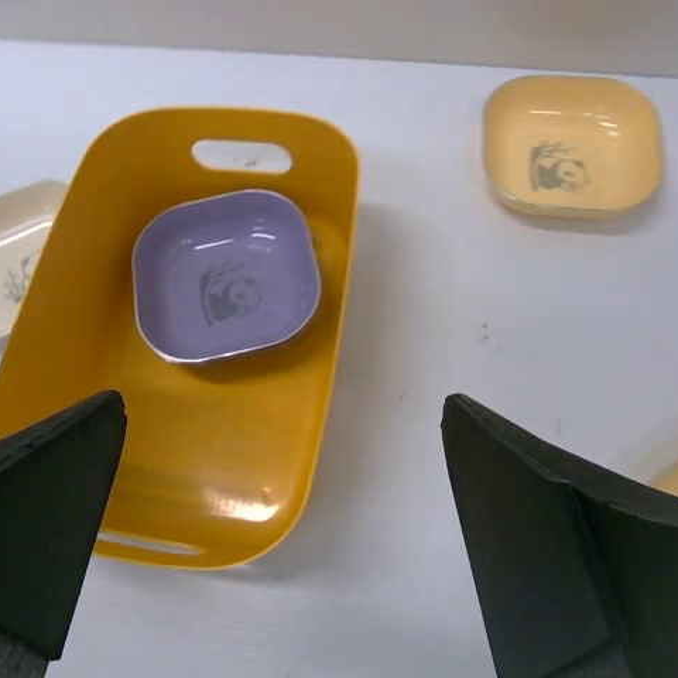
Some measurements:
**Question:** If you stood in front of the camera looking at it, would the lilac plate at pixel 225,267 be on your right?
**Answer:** yes

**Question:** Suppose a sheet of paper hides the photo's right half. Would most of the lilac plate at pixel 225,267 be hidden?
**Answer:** no

